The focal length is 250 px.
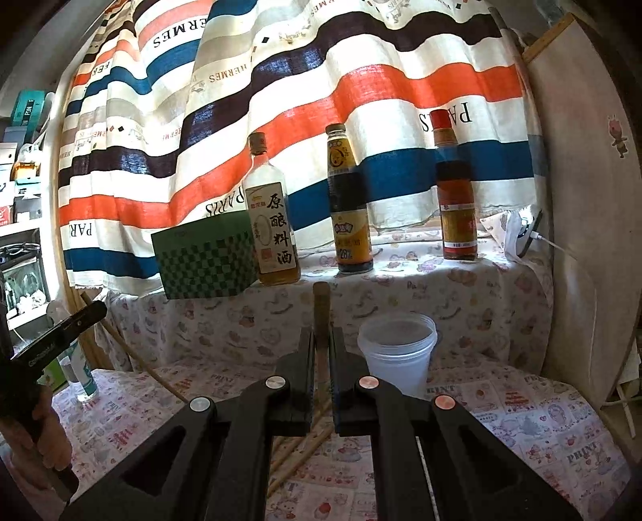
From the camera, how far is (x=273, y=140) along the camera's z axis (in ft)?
1.23

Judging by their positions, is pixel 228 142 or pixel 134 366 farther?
pixel 134 366

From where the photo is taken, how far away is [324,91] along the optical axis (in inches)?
13.50

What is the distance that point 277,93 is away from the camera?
34.3 centimetres

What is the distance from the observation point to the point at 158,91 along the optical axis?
37.8cm

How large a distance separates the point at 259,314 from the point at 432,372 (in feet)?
0.96

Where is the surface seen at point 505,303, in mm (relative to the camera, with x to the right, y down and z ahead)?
(286, 52, 301)

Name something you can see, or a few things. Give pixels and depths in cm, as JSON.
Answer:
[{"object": "translucent plastic cup", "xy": [395, 353], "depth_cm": 24.4}, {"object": "green checked box", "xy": [205, 257], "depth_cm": 36.8}]

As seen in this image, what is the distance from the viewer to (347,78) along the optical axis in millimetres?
284

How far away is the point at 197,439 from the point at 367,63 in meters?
0.42

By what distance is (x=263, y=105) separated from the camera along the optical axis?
35.6 cm

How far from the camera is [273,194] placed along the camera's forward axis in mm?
366

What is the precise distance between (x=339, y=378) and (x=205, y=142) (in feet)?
1.58

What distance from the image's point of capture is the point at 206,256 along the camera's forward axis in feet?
1.21

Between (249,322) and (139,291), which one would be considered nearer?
(249,322)

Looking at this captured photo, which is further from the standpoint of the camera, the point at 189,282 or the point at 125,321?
the point at 125,321

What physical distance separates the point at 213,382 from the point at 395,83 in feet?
1.87

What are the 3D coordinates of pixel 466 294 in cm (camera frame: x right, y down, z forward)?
(22.0, 3.6, 32.7)
